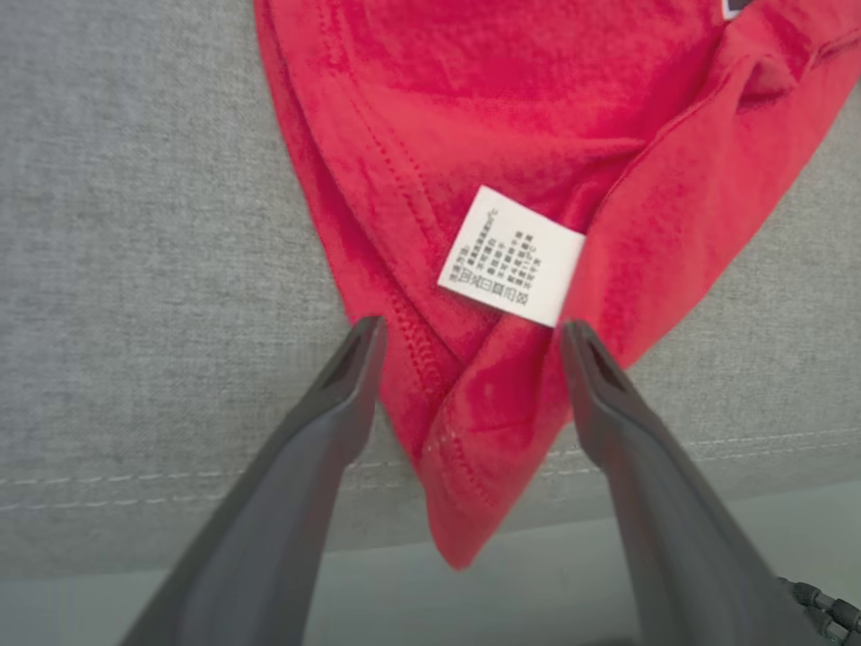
<question>Determine the vector, in cm, from the camera's origin to the white care label, with components along x right, y down, z forward.</question>
<answer>1.4, -1.4, 10.9</answer>
